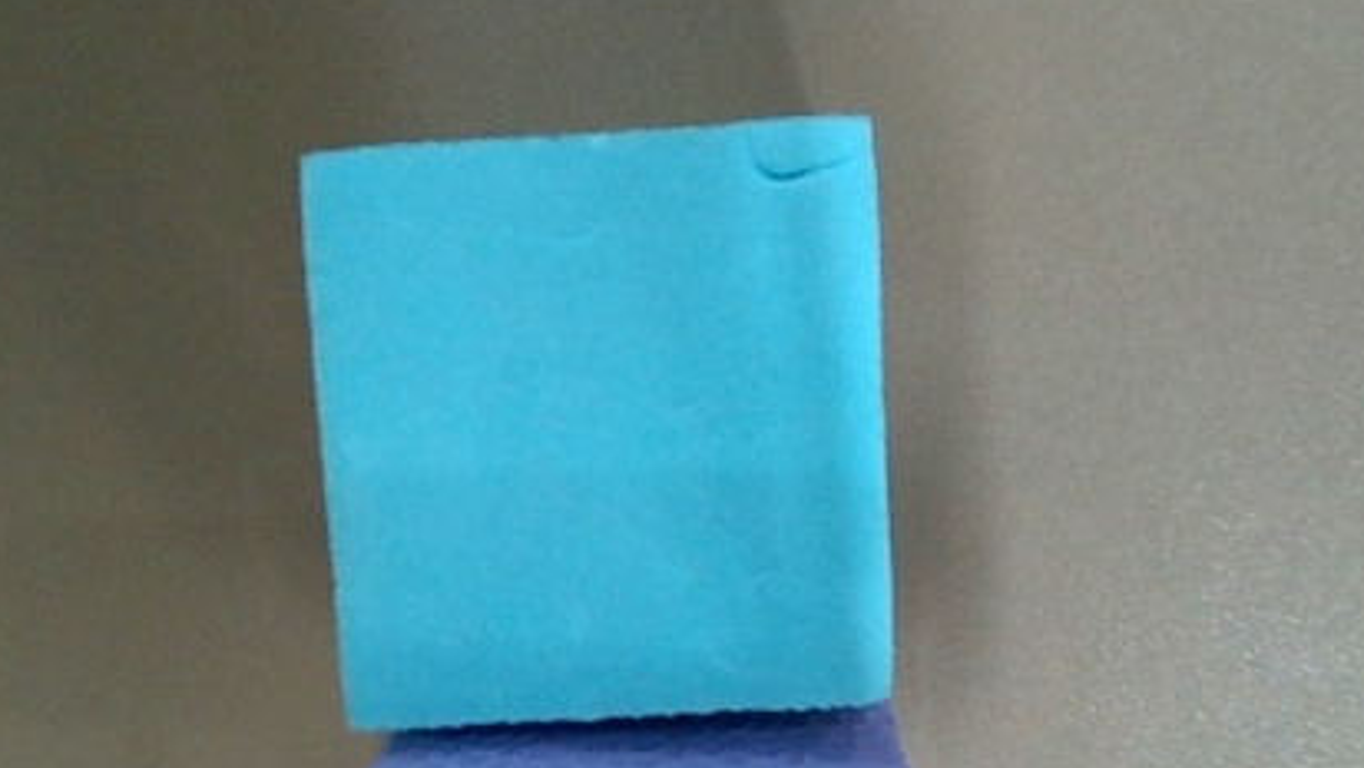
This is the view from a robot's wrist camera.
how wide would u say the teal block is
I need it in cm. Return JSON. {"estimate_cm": 5.7}
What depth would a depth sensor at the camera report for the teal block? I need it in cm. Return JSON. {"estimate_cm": 13.0}
